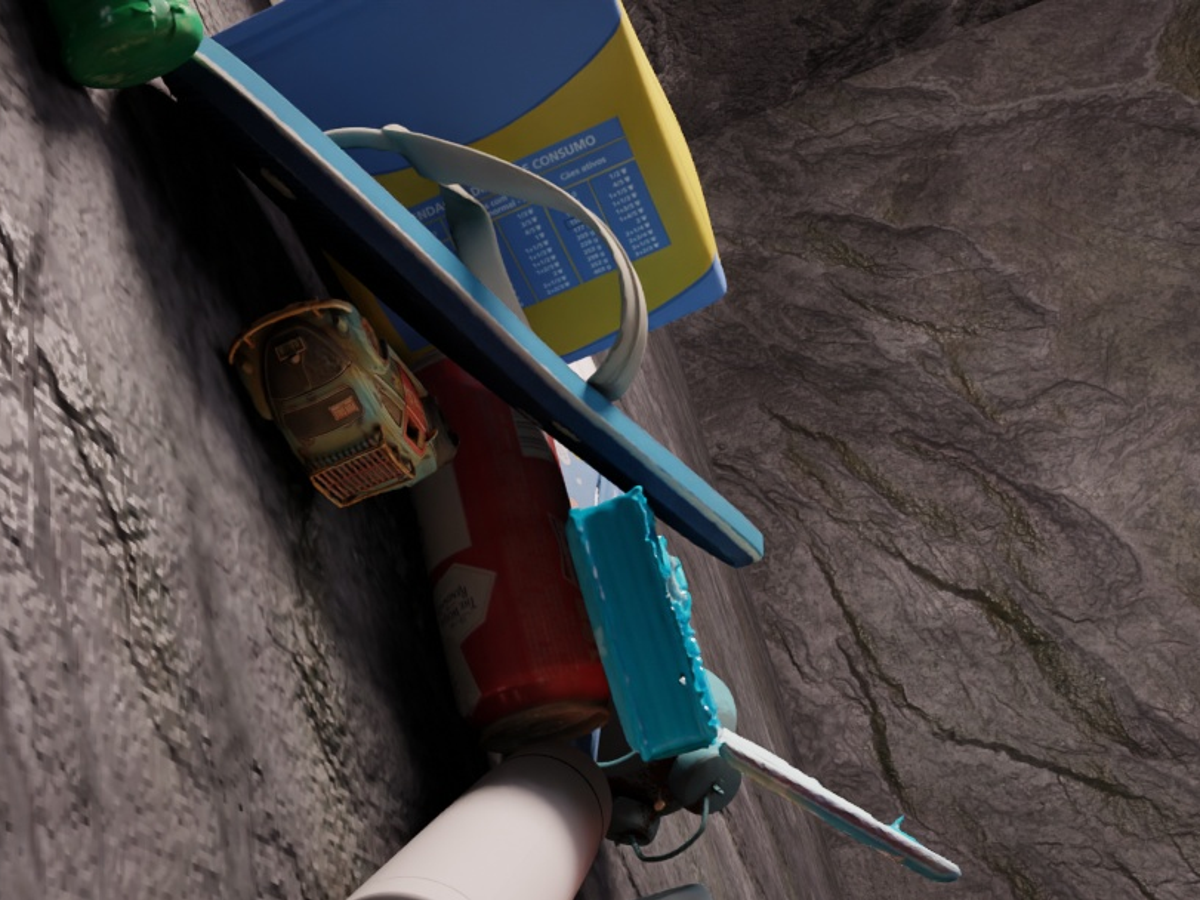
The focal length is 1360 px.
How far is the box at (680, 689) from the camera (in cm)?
55.6
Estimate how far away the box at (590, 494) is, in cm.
68.6
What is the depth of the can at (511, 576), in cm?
57.4
